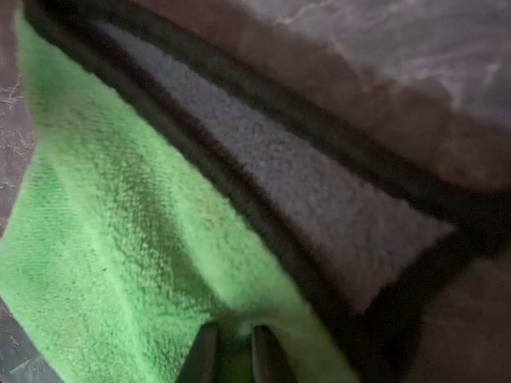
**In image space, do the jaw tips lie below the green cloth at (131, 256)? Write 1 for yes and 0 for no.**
1

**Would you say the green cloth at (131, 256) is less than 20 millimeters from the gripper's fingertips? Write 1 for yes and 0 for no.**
0

